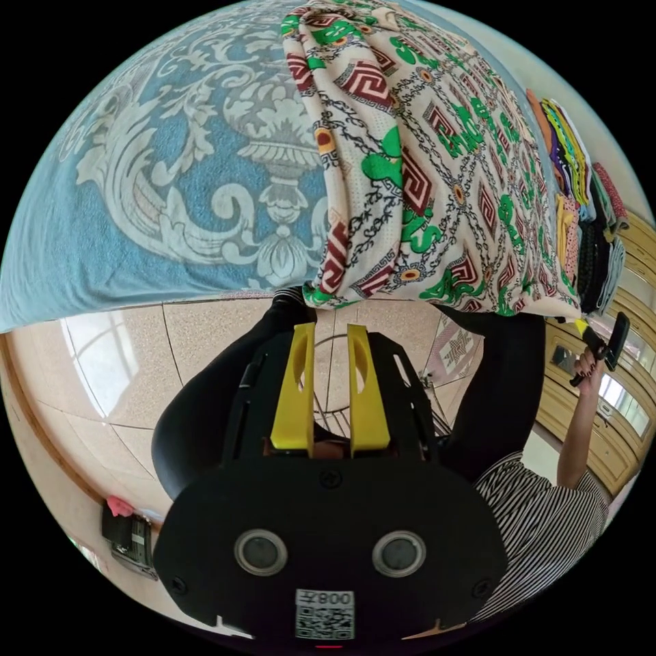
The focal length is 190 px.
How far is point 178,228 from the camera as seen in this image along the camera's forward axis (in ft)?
0.24

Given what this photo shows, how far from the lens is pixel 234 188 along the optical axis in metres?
0.07

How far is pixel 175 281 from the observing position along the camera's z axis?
0.325 ft

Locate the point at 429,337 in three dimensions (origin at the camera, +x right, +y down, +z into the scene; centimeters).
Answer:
(62.0, 3.1, 109.5)

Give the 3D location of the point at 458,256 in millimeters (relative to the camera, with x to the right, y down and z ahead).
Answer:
(114, -67, 139)

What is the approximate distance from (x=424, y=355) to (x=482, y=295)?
3.548 ft

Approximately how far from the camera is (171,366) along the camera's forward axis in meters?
0.67

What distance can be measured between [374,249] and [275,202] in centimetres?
6.5

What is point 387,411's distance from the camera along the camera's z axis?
0.233 feet

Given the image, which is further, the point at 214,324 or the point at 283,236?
the point at 214,324

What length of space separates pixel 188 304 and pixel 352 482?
0.78 meters

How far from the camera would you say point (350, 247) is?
105 mm

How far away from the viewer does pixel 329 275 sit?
0.12 meters

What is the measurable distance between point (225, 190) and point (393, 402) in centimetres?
12.9

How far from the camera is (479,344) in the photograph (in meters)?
1.38

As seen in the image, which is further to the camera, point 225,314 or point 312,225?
point 225,314

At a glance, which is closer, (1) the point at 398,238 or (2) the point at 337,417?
(1) the point at 398,238

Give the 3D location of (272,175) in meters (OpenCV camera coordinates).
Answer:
(-0.029, -0.082, 0.078)

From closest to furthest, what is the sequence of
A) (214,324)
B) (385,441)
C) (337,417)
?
1. (385,441)
2. (214,324)
3. (337,417)

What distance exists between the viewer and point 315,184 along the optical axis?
8.7 centimetres

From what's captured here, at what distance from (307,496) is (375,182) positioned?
5.53 inches

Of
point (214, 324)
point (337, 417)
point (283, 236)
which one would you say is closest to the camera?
point (283, 236)
